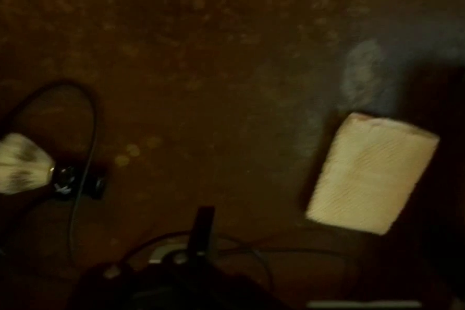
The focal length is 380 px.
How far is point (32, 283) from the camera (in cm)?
45.1
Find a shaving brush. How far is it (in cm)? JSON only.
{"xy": [20, 166], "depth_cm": 36.8}
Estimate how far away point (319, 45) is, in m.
0.407
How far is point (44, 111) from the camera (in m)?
0.385
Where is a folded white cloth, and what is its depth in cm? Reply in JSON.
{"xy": [372, 176], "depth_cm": 45.8}
